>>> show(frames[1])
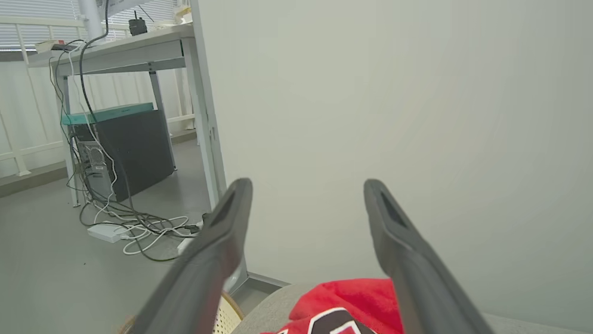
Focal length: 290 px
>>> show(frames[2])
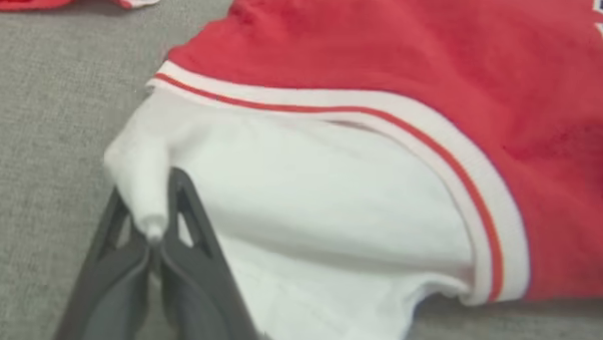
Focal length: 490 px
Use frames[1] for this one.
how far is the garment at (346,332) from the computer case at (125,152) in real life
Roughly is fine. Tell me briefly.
Roughly 177 centimetres in a straight line.
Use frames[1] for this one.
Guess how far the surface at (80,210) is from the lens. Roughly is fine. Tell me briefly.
Around 165 centimetres.
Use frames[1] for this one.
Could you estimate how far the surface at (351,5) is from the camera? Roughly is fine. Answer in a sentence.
It's 52 centimetres away.
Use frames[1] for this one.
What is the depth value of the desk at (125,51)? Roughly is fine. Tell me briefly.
102 centimetres.
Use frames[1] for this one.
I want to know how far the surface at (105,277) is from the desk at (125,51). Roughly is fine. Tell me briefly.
Looks like 80 centimetres.
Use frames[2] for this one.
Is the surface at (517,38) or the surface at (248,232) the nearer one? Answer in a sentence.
That's the surface at (248,232).
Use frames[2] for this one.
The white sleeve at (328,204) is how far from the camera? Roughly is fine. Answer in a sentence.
I'd say 13 centimetres.
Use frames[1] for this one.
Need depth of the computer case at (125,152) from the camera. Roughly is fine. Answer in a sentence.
The computer case at (125,152) sits about 165 centimetres away.
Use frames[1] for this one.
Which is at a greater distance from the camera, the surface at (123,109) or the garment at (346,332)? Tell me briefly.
The surface at (123,109), I'd say.
